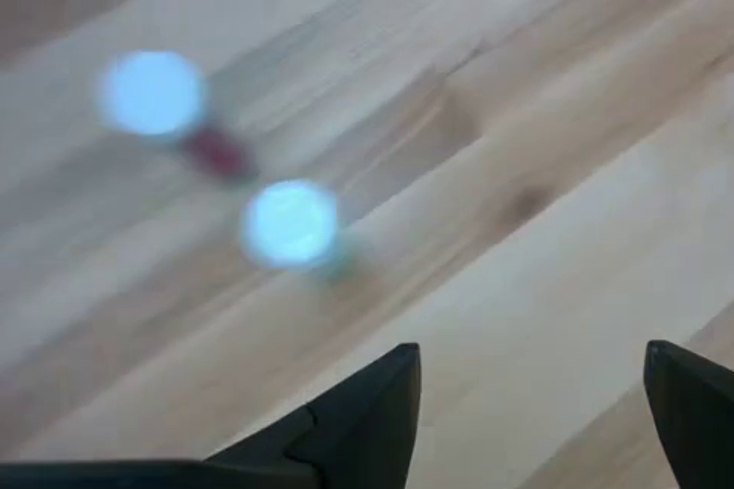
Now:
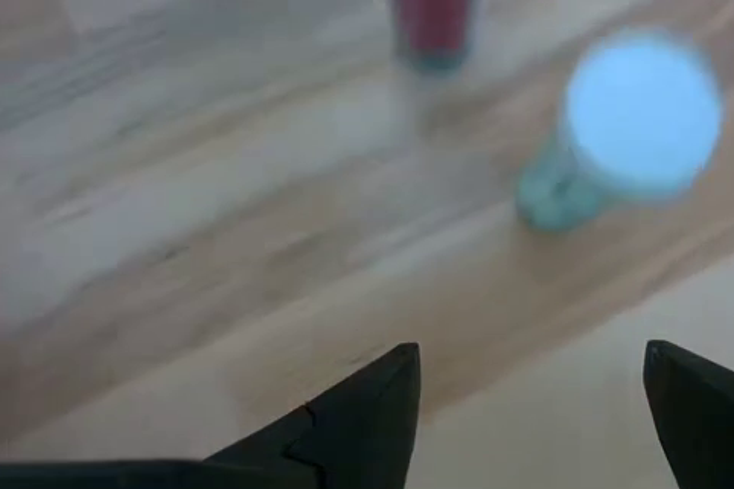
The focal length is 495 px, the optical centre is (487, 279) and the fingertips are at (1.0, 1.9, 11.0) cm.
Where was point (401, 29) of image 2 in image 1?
[202, 164]
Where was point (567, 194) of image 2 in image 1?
[335, 255]
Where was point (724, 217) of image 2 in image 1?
[450, 247]
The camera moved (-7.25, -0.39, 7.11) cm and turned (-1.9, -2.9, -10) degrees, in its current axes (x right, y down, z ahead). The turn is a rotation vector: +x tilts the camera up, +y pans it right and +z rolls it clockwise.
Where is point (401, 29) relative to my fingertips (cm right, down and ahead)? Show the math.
Same point in image 1: (202, 164)
Lens distortion: small
Corrected for the turn = (202, 164) rotated by (1.9, 2.9, 10) degrees = (257, 105)
Parallax in x = 257 - 401 = -144 px
Pixels from centre = 257 - 487 = -230 px
Depth = (focal length * move right - pixels from centre * move ahead) / parallax = (495 * (-7.25) - (-230) * 7.11) / (-144) = (-3588.75 - (-1635.3)) / (-144) = -1953.45 / (-144) = 13.6 cm
Right of the camera = (x - centre x) * depth / focal length = (401 - 487) * 13.6 / 495 = -2.4 cm
Down from the camera = (y - centre y) * depth / focal length = (29 - 279) * 13.6 / 495 = -6.9 cm
Offset = (right, down, depth) - fingertips = (-2.4, -6.9, 13.6) - (1.0, 1.9, 11.0) = (-3.4, -8.8, 2.6) cm
Is that point where the fingertips would close? no
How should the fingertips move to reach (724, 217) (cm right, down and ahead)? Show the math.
Same point in image 1: (450, 247)
Lens distortion: small
Corrected for the turn = (450, 247) rotated by (1.9, 2.9, 10) degrees = (482, 227)
Parallax in x = 482 - 724 = -242 px
Pixels from centre = 482 - 487 = -5 px
Depth = (focal length * move right - pixels from centre * move ahead) / parallax = (495 * (-7.25) - (-5) * 7.11) / (-242) = (-3588.75 - (-35.55)) / (-242) = -3553.2 / (-242) = 14.7 cm
Right of the camera = (x - centre x) * depth / focal length = (724 - 487) * 14.7 / 495 = 7.0 cm
Down from the camera = (y - centre y) * depth / focal length = (217 - 279) * 14.7 / 495 = -1.8 cm
Offset = (right, down, depth) - fingertips = (7.0, -1.8, 14.7) - (1.0, 1.9, 11.0) = (6.0, -3.7, 3.7) cm
Is that point where the fingertips would close? no
